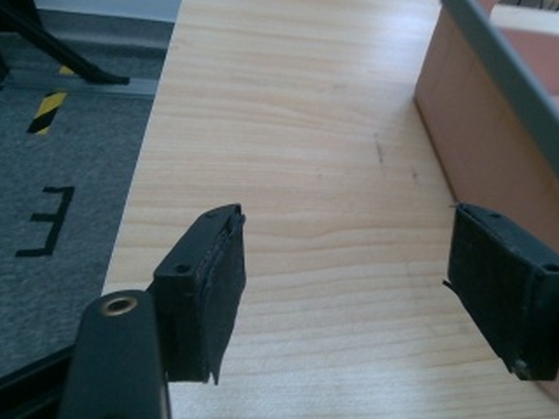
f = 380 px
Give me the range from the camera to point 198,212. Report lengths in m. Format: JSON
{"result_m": 0.205}
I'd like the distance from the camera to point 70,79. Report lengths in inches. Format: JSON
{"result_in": 48.8}
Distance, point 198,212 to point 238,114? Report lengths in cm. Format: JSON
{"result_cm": 8.6}
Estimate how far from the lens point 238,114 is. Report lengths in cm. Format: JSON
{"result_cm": 25.9}
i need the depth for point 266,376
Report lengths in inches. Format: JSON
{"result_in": 6.1}
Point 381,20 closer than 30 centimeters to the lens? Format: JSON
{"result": false}
